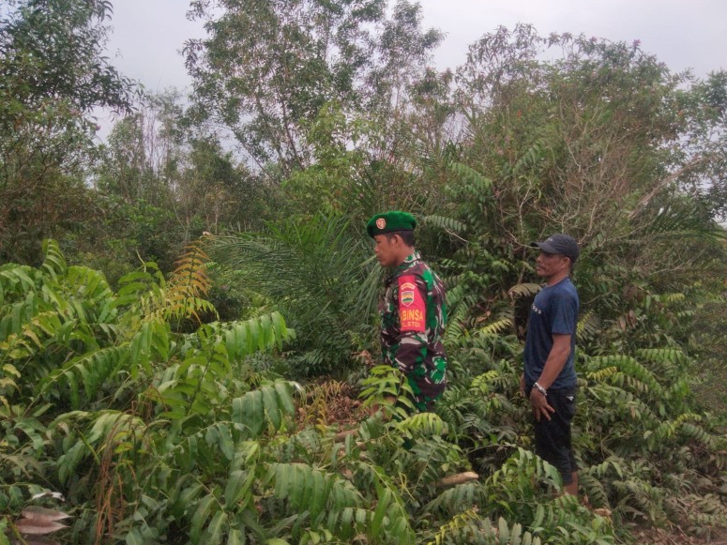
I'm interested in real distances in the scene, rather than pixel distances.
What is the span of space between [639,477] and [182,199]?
61.2ft

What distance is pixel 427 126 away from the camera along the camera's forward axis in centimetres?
799

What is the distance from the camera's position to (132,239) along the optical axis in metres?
11.1

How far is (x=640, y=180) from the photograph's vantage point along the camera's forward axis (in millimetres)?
7087

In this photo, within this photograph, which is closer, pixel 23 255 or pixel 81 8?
pixel 23 255

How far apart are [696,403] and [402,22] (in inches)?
632

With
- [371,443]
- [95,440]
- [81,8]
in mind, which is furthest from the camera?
[81,8]

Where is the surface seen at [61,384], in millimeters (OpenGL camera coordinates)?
(-1153, -426, -2370)

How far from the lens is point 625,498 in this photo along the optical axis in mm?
4331

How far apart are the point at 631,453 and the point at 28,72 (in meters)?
8.05

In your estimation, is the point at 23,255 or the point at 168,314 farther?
the point at 23,255

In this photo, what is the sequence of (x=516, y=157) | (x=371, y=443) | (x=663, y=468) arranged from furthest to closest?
(x=516, y=157)
(x=663, y=468)
(x=371, y=443)

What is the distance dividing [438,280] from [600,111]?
476 centimetres

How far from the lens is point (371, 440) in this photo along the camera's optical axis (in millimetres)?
2709

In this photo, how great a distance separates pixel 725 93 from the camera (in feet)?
37.9

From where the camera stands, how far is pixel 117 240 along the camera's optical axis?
1046 centimetres

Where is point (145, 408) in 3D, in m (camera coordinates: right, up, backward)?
(-0.86, -0.54, -2.46)

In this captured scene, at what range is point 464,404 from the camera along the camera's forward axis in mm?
4372

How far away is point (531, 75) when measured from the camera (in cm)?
1122

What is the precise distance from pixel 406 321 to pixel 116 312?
1394 millimetres

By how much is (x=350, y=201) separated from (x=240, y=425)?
457 centimetres

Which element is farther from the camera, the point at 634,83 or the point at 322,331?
the point at 634,83

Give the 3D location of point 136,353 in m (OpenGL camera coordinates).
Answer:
(-0.80, -0.28, -2.18)
